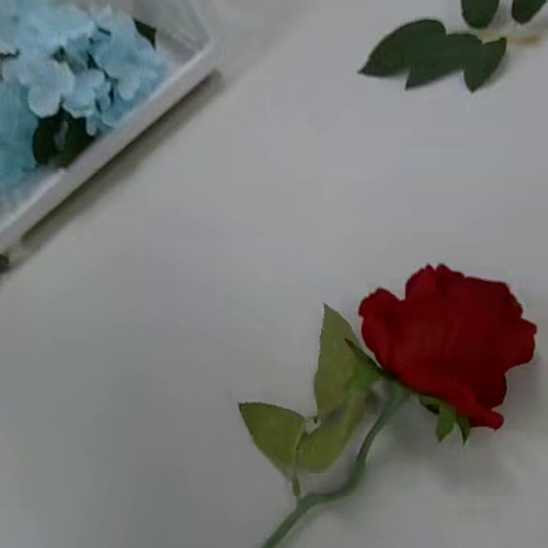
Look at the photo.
For the red rose seen at (x=459, y=343) and the white tray seen at (x=171, y=10), which is farther from the camera?
Answer: The white tray.
In this image, is the red rose seen at (x=459, y=343) narrower than 200 millimeters? Answer yes or no.
Answer: Yes.
